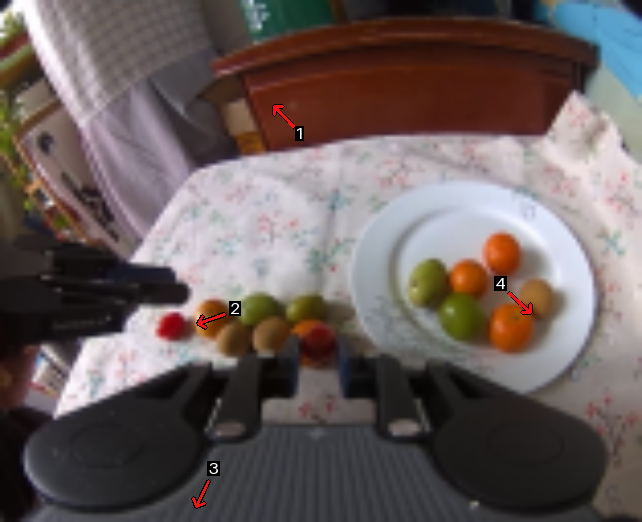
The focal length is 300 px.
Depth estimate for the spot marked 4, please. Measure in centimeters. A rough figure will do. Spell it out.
Fifteen centimetres
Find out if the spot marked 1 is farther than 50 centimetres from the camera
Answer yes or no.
No
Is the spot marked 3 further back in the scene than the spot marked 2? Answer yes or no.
No
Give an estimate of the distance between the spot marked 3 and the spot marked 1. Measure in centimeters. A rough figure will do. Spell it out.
Forty-three centimetres
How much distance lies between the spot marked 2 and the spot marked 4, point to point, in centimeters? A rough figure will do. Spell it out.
Twenty-five centimetres
